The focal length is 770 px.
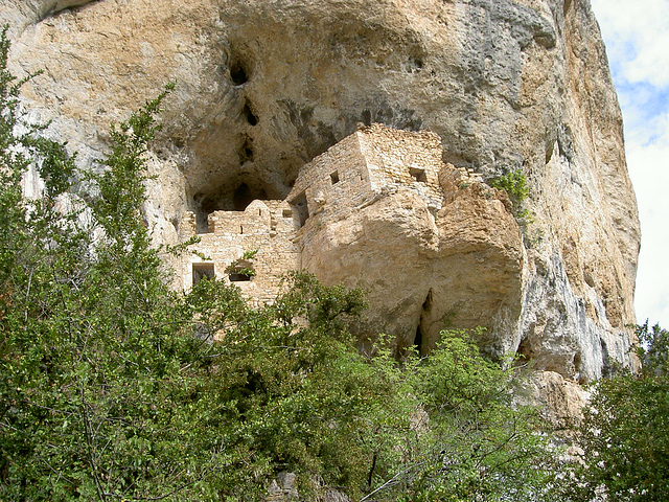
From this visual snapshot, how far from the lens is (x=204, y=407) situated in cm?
766

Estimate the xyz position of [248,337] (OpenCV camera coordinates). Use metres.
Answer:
(-1.00, 1.00, 8.95)

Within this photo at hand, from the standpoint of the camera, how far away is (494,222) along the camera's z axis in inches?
509

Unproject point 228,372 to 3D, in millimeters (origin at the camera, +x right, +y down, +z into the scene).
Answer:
(-1277, 1466, 9266)

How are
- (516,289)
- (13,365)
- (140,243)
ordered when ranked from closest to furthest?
(13,365), (140,243), (516,289)

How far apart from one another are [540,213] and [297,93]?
5491 millimetres

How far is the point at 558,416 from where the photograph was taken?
550 inches

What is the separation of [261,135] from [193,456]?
1002 cm

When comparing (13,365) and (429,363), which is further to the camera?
(429,363)

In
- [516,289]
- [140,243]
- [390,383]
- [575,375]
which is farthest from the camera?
[575,375]

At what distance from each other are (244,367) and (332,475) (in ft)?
5.61

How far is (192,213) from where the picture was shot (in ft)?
49.4

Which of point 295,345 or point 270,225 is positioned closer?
point 295,345

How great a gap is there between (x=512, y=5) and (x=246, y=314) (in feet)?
33.6

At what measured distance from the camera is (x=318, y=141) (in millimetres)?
15859

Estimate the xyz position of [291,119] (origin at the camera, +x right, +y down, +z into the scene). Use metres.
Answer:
(-0.89, -2.68, 15.72)

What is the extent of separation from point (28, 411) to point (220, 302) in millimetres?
2641

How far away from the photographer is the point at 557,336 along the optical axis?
15.6 meters

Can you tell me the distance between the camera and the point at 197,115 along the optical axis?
49.3ft

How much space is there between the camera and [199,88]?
585 inches

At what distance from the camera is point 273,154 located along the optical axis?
53.6ft

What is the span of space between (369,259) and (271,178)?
4.61 m

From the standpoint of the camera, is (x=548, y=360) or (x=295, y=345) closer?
(x=295, y=345)
